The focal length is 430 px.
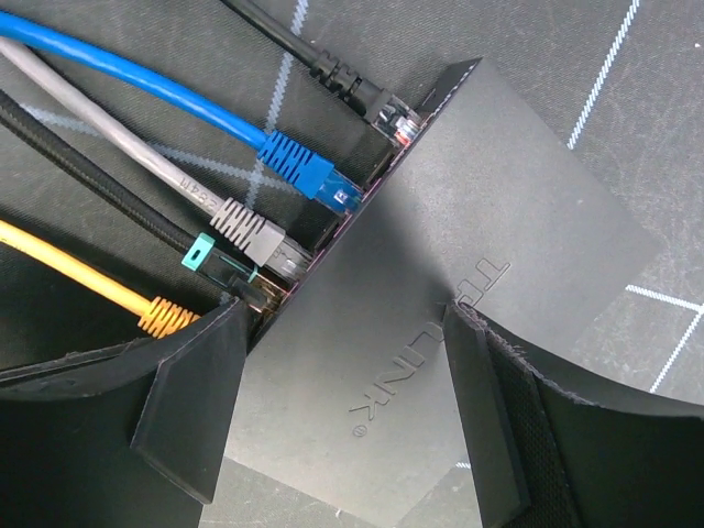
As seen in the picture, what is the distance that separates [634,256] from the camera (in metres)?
0.153

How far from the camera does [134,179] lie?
141 mm

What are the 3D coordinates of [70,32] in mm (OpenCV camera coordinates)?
(-83, -68, 125)

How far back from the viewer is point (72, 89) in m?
0.126

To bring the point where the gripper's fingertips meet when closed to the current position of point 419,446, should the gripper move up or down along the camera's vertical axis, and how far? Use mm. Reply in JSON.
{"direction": "down", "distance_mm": 53}

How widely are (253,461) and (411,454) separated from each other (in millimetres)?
61

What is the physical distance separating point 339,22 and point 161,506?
13.9cm

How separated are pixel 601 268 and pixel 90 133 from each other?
6.97 inches

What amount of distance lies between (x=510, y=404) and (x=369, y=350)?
6.3 centimetres

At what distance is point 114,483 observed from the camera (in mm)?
69

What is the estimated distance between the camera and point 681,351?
20.9cm

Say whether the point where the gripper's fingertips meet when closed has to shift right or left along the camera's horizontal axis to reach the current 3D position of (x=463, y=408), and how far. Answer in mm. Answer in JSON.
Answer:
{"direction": "right", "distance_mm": 36}

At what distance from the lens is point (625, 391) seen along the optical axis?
0.078 metres

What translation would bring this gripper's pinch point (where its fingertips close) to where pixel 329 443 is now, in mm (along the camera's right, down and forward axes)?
(-6, 49, 10)

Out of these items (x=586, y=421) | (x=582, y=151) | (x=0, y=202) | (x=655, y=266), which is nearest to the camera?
(x=586, y=421)

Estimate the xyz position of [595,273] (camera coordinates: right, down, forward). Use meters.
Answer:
(0.086, 0.003, 0.152)

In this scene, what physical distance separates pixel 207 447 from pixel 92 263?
80mm

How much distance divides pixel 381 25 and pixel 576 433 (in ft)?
0.421

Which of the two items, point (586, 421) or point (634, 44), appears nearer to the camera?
point (586, 421)

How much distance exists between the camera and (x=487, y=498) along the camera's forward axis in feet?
0.351

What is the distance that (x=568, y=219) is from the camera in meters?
0.144

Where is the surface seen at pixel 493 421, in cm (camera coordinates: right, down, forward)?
(3.4, 3.8, 10.3)

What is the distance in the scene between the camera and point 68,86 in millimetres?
126

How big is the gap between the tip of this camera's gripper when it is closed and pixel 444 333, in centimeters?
3.6

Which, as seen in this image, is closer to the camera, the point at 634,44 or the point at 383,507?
the point at 634,44

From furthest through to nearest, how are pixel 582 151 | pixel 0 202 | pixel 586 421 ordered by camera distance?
1. pixel 582 151
2. pixel 0 202
3. pixel 586 421

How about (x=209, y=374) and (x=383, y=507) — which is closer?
(x=209, y=374)
